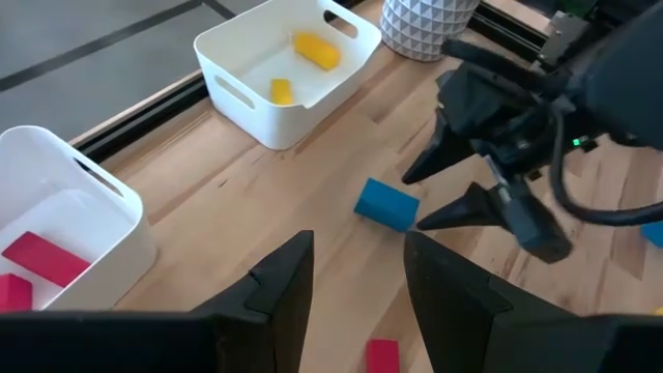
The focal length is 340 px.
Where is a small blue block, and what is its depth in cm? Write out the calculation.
Position in the image: (385, 205)
Edges: (360, 194), (414, 218)
Size in pixels = √((414 - 360)² + (218 - 194)²) = 59 px
True size ≈ 6.1 cm
Distance = focal length · true size / size in pixels = 340 · 6.1 / 59 = 35.2 cm
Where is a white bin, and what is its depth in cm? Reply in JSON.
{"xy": [244, 51], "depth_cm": 43.5}
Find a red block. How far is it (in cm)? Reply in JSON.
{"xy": [31, 252], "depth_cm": 28.2}
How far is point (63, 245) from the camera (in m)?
0.301
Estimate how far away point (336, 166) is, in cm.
40.2
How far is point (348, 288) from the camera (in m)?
0.330
